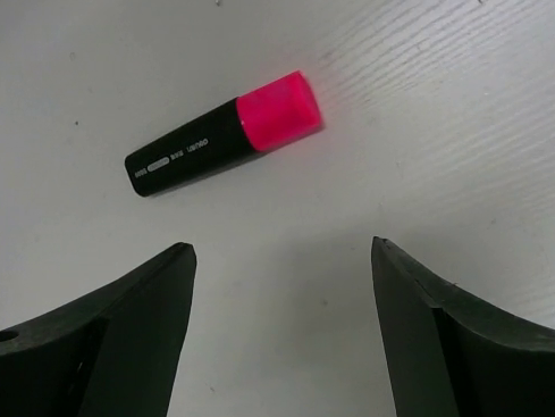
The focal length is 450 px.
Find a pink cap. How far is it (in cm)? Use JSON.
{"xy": [279, 114], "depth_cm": 19.8}
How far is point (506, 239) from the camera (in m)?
0.193
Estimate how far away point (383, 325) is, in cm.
13.0
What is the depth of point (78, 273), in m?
0.267
